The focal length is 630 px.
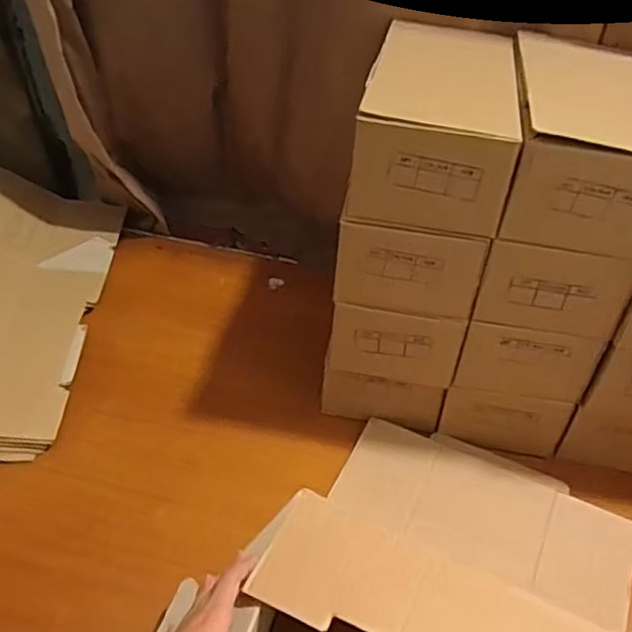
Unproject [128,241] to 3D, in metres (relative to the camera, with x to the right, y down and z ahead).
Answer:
(-0.305, -0.122, 1.020)

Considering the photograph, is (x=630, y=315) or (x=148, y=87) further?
(x=148, y=87)

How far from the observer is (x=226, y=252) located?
1.047m

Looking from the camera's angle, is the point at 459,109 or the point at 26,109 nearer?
the point at 459,109

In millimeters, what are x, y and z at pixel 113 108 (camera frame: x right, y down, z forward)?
(-298, -305, 921)

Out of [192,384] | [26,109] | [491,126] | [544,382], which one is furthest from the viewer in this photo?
[26,109]

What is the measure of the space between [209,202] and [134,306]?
0.265 metres

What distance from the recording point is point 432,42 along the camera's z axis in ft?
2.157

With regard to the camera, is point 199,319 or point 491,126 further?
point 199,319

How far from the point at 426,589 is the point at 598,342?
300 millimetres

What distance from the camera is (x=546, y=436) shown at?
0.730 meters

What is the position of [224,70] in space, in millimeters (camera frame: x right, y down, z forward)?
(-134, -362, 922)

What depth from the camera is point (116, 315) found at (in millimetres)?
862

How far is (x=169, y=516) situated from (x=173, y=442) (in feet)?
0.299

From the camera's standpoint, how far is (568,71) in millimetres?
613

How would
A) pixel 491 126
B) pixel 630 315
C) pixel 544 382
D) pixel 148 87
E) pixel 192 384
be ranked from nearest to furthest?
pixel 491 126, pixel 630 315, pixel 544 382, pixel 192 384, pixel 148 87

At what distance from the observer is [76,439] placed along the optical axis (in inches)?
28.99

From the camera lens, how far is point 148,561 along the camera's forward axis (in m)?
0.664

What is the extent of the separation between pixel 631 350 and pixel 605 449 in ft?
0.528

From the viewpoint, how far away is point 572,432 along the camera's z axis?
71.7cm

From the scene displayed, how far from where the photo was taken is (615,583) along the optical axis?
61.7 centimetres

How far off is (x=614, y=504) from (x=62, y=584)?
2.124ft

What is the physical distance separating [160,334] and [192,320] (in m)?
0.048
